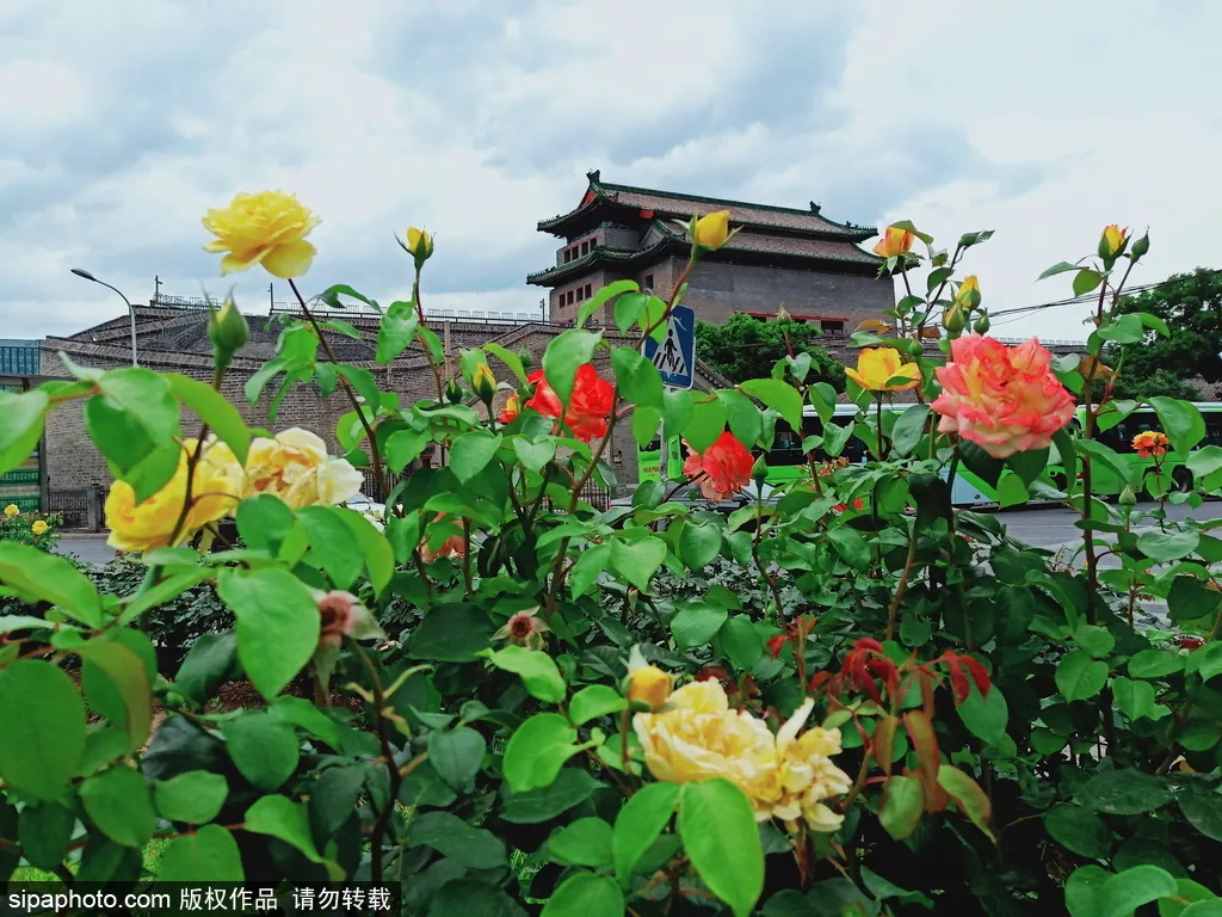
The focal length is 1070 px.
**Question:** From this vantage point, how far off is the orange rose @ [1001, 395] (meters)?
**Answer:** That's 0.82 m.

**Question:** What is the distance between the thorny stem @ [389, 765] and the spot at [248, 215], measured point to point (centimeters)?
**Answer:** I get 40 cm.

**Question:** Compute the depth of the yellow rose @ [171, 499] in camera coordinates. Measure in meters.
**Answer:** The depth is 0.68 m.

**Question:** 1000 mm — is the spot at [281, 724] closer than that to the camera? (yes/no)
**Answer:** yes

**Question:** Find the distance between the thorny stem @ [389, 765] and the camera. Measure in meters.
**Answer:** Estimated at 0.64 m.

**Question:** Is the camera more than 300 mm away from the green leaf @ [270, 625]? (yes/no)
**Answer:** yes

